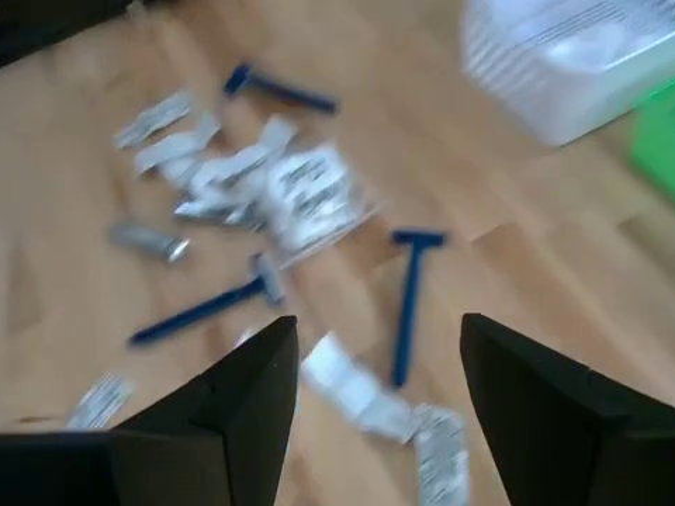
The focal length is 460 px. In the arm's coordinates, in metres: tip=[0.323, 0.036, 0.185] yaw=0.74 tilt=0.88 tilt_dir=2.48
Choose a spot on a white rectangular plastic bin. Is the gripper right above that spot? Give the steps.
White rectangular plastic bin: at (613, 44)
Spot straight below the gripper: (425, 434)
Offset right in the image ≈ 0.189 m
Offset up in the image ≈ 0.319 m
Image right, in the arm's axes = (cos(yaw), sin(yaw)) = (cos(0.74), sin(0.74)) = (0.738, 0.674)
Image up, in the arm's axes = (-sin(yaw), cos(yaw)) = (-0.674, 0.738)
Move = offset right · image right + offset up · image up = 0.189 · (0.738, 0.674) + 0.319 · (-0.674, 0.738) = (-0.076, 0.363) m
New position = tip + move = (0.323, 0.036) + (-0.076, 0.363) = (0.247, 0.399) m
Distance to move = √((-0.076)² + 0.363²) = 0.371 m
Lined up (within 0.02 m)? 0.371 ≥ 0.02, so no
